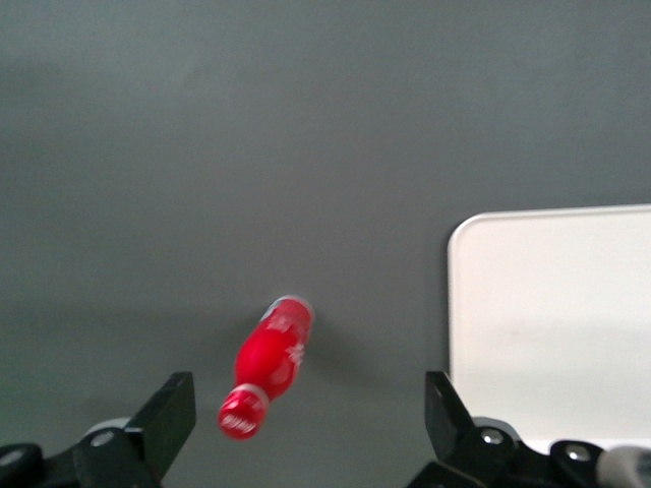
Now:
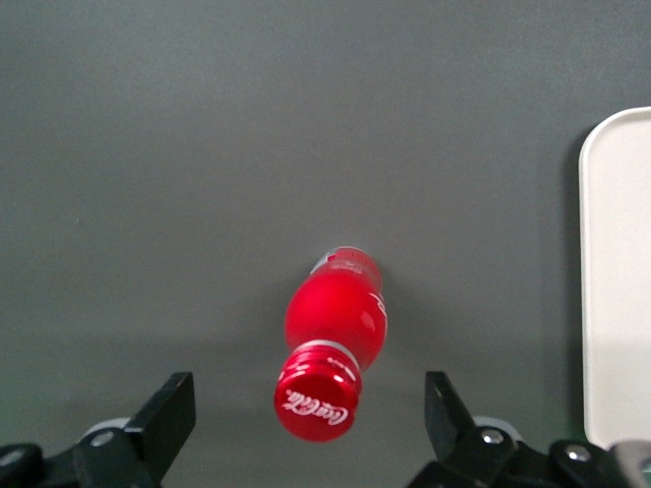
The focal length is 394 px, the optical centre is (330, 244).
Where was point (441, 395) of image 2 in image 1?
on the gripper
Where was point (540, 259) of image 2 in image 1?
[423, 311]
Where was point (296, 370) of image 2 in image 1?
[230, 404]
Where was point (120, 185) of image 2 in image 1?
[127, 250]
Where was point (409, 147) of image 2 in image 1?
[333, 232]
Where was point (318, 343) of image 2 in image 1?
[246, 387]
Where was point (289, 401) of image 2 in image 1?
[224, 420]
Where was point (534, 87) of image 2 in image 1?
[420, 194]
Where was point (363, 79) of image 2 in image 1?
[301, 184]
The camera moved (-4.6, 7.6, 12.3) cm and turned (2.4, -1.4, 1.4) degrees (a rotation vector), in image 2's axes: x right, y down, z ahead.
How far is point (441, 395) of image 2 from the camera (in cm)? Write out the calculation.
In image 1: it moves with the camera, so can't triangulate
Depth ≈ 11.7 cm
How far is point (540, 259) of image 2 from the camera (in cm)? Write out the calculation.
In image 1: (423, 311)
Lens distortion: small
With the camera's turn undone = (423, 311) rotated by (-2.4, 1.4, -1.4) degrees = (436, 326)
Disparity in x = 436 - 540 = -104 px
Pixels from centre = 436 - 330 = 106 px
Depth = (focal length × move right - pixels from centre × move ahead) / disparity = (394 × (-4.6) - 106 × 12.3) / (-104) = (-1812.4 - 1303.8) / (-104) = -3116.2 / (-104) = 30.0 cm
